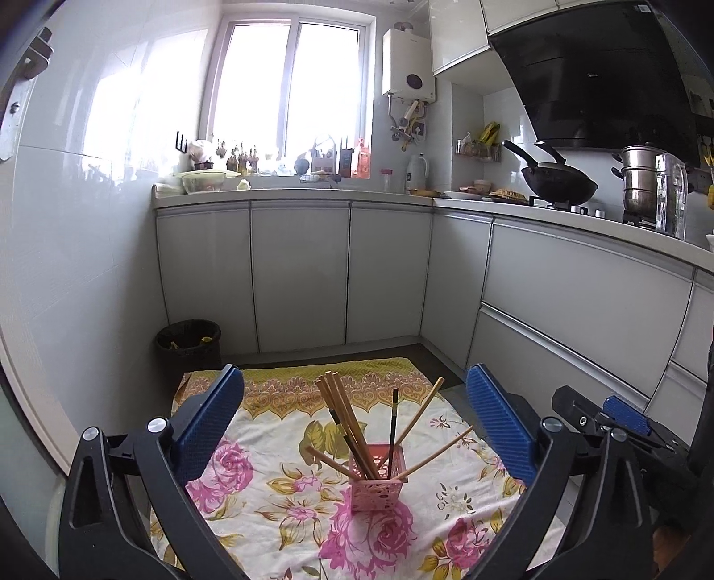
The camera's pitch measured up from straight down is 70 degrees.
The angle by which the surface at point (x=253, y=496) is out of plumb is 90 degrees.
